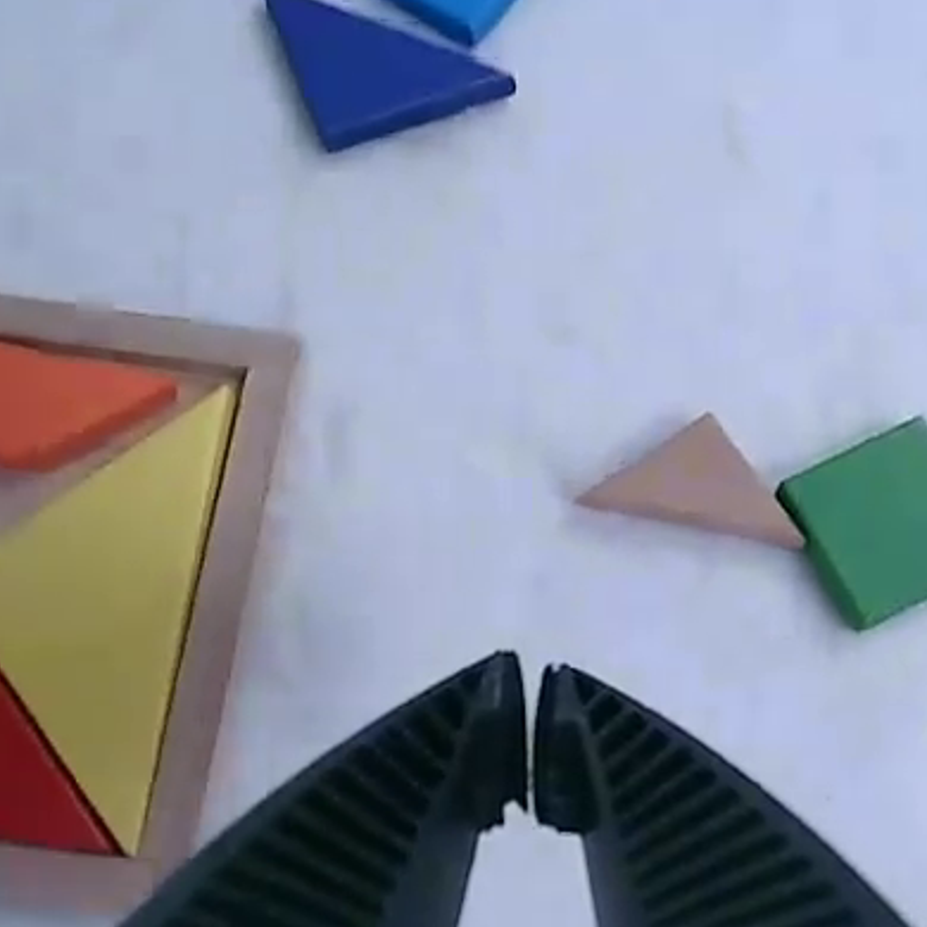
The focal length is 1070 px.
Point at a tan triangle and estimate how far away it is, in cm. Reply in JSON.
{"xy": [695, 481], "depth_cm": 22.3}
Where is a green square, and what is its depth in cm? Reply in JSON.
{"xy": [892, 524], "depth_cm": 22.2}
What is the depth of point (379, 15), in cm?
25.3
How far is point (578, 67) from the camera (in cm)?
25.1
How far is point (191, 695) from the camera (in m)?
0.21
